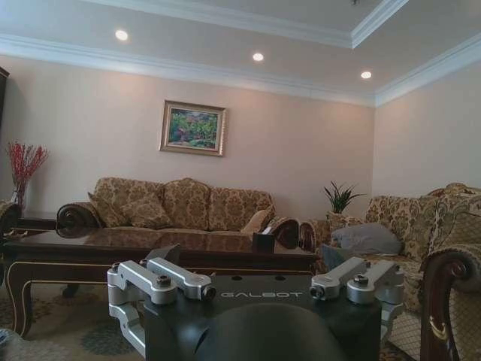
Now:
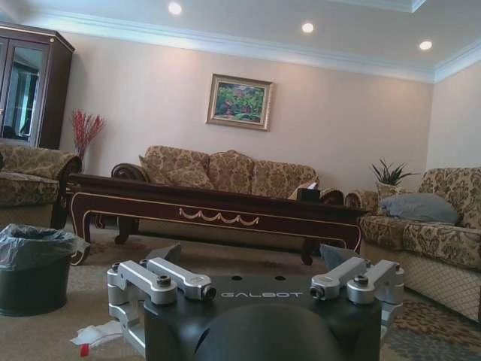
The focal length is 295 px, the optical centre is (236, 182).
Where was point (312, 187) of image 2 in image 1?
[266, 232]
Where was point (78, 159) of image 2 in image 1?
[16, 205]
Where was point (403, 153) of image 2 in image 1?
[351, 173]
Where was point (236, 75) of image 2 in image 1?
[188, 101]
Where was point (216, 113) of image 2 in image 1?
[169, 141]
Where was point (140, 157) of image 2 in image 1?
[90, 194]
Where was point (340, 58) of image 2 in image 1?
[290, 83]
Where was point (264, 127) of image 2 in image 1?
[219, 153]
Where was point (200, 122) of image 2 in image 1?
[153, 150]
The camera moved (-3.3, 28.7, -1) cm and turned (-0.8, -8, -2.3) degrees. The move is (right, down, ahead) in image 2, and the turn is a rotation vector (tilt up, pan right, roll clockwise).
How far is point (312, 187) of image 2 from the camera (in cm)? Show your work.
Same point in image 1: (266, 232)
Lens distortion: small
With the camera's turn undone = (266, 232) rotated by (0.8, 8, 2.3) degrees = (306, 231)
Disparity in y = 231 - 187 = 44 px
Pixels from centre = 231 - 182 = 49 px
Depth = (focal length * move down - pixels from centre * move ahead) / disparity = (295 * 28.7 - 49 * (-1)) / 44 = (8466.5 - (-49)) / 44 = 8515.5 / 44 = 193.5 cm
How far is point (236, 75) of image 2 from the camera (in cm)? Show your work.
Same point in image 1: (188, 101)
Lens distortion: small
With the camera's turn undone = (188, 101) rotated by (0.8, 8, 2.3) degrees = (233, 97)
Disparity in y = 97 - 75 = 22 px
Pixels from centre = 97 - 182 = -85 px
Depth = (focal length * move down - pixels from centre * move ahead) / disparity = (295 * 28.7 - (-85) * (-1)) / 22 = (8466.5 - 85) / 22 = 8381.5 / 22 = 381.0 cm
